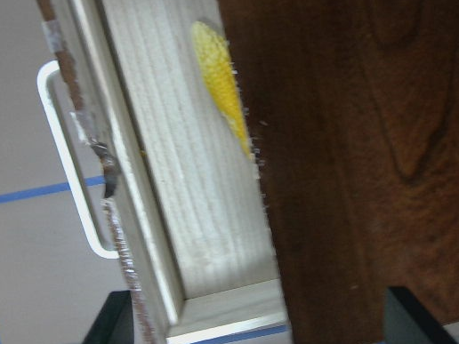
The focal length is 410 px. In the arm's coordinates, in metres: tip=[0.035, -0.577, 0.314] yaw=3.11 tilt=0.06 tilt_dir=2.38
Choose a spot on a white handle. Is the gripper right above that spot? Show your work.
White handle: pixel (49, 70)
Where the gripper would land: (228, 179)
Error right in the image ≈ -0.136 m
Error up in the image ≈ 0.096 m
Image right, in the arm's axes = (cos(yaw), sin(yaw)) = (cos(3.11), sin(3.11)) = (-1.000, 0.032)
Image up, in the arm's axes = (-sin(yaw), cos(yaw)) = (-0.032, -1.000)
Move = error right × image right + error up × image up = -0.136 × (-1.000, 0.032) + 0.096 × (-0.032, -1.000) = (0.133, -0.100) m
New position = tip + move = (0.035, -0.577) + (0.133, -0.100) = (0.168, -0.677) m
Distance to move = √(0.133² + (-0.100)²) = 0.166 m
Lined up (within 0.02 m)? 0.166 ≥ 0.02, so no
